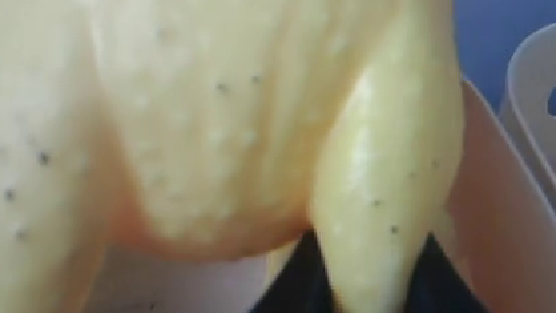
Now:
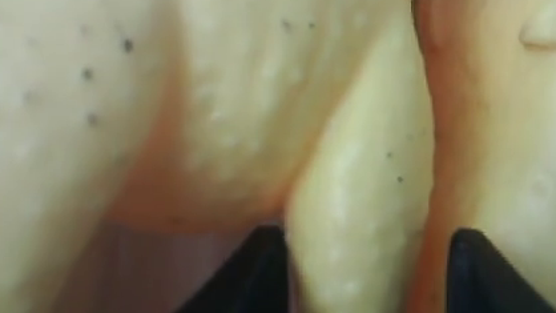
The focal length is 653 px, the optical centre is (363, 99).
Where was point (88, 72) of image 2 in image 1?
moved
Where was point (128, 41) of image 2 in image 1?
moved
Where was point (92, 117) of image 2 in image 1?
moved
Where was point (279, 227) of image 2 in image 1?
moved
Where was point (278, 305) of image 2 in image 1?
on the gripper
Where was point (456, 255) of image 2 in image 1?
on the gripper
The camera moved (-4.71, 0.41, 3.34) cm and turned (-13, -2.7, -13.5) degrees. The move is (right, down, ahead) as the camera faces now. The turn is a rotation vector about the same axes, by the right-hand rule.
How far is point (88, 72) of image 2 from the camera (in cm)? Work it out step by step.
Match in image 1: it moved, so can't triangulate
Depth by eye ≈ 8.3 cm
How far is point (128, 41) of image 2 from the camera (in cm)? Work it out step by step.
Match in image 1: it moved, so can't triangulate
Depth by eye ≈ 8.6 cm
